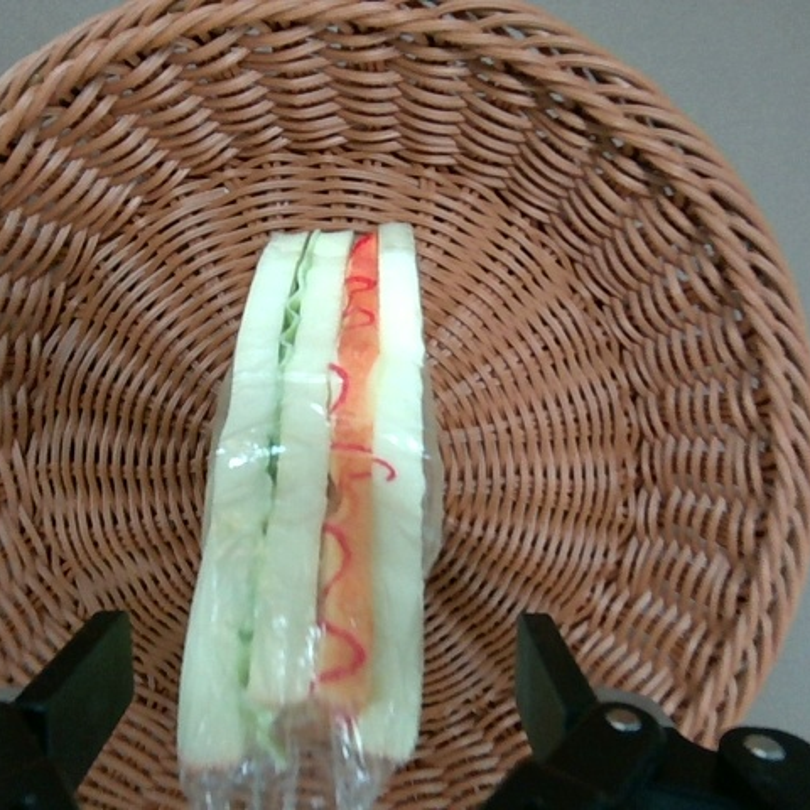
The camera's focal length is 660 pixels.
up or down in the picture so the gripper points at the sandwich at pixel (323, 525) up
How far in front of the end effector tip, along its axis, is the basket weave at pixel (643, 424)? roughly 7.5 cm
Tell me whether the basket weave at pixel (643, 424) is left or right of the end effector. right
